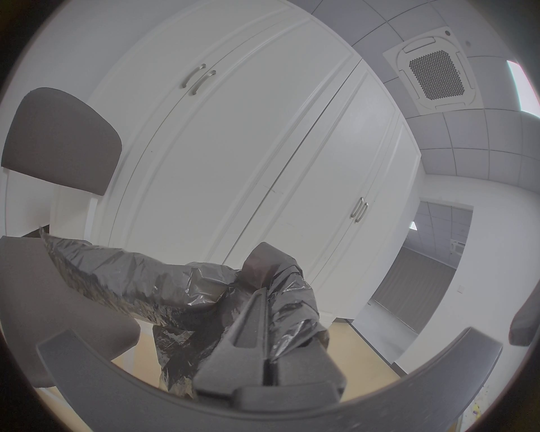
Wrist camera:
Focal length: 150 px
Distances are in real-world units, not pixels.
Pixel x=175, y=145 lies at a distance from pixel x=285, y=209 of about 0.401 m.
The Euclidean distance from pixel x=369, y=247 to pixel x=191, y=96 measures 1.003 m.
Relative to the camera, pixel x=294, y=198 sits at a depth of 0.497 m.
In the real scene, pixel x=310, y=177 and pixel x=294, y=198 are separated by 0.100 m, point to point.
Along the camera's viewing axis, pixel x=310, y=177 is 0.496 m out.
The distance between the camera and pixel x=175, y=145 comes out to 0.354 m.
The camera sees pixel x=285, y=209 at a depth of 0.496 m.
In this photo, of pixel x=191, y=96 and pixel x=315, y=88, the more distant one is pixel x=315, y=88.
